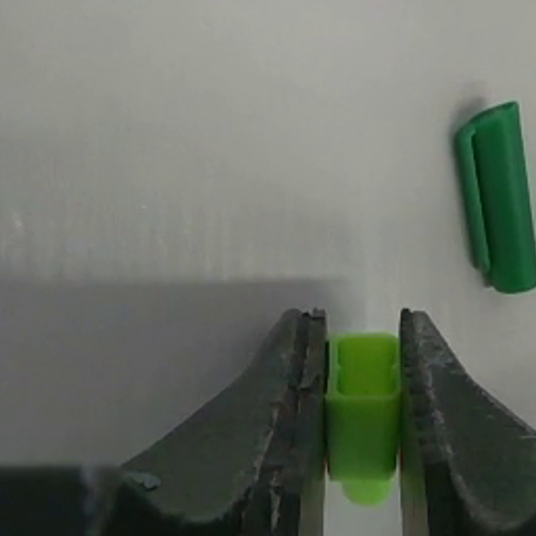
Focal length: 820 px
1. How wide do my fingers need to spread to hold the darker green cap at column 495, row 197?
1.4 centimetres
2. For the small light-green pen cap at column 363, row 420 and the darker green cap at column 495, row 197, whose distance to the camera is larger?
the darker green cap
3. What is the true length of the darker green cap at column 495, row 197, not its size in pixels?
4.1 centimetres
